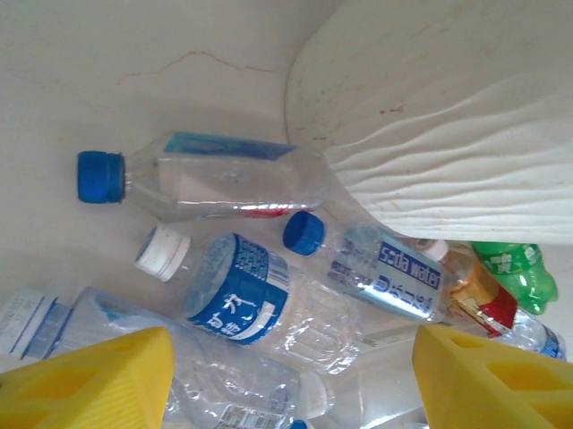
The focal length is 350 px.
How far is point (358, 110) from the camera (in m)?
0.223
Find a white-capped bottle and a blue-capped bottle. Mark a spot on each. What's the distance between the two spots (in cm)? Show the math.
White-capped bottle: pixel (237, 290), depth ≈ 20.5 cm
Blue-capped bottle: pixel (216, 179), depth ≈ 21.7 cm
Difference across the image ≈ 6.7 cm
Depth difference = 21.7 − 20.5 = 1.2 cm
Straight-line distance = √(difference across the image² + depth difference²) = √(6.7² + 1.2²) = 6.8 cm
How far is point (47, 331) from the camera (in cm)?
17.3
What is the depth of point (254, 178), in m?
0.231
